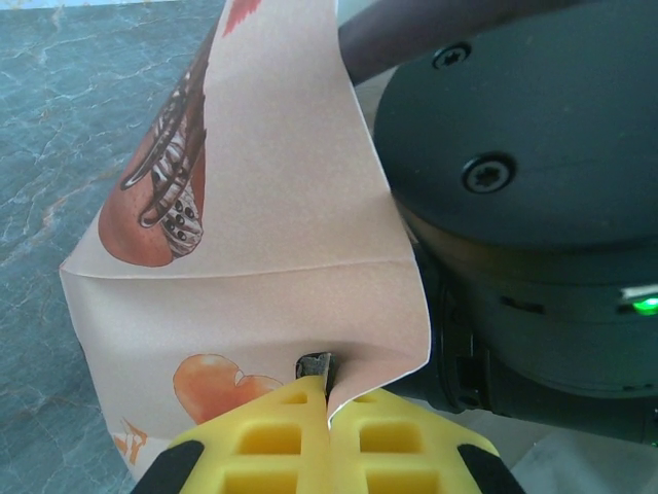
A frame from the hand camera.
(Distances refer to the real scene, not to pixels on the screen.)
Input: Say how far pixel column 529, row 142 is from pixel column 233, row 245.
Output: roughly 6.3 centimeters
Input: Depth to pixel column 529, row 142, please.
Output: It's 4.9 centimeters away.
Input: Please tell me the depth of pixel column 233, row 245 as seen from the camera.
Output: Somewhere near 9.2 centimeters.
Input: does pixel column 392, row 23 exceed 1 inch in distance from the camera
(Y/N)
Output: Y.
